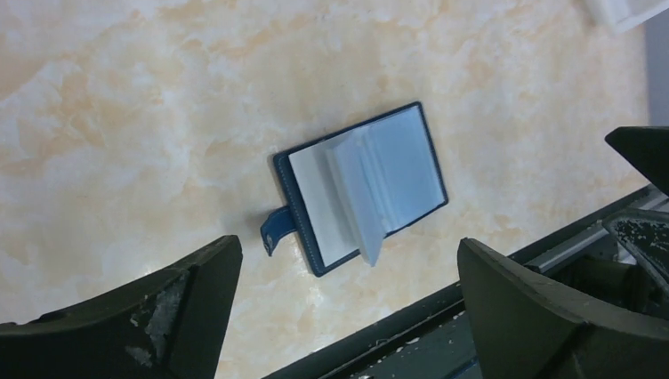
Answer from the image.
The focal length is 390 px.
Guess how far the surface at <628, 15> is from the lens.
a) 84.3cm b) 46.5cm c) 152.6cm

b

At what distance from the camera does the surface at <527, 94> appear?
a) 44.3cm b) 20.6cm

a

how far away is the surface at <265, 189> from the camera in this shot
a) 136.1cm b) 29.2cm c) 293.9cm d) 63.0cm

b

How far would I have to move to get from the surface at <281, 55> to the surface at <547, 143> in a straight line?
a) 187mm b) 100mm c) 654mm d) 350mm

d

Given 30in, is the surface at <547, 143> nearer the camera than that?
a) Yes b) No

a

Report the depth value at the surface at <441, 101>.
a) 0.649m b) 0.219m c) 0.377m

c

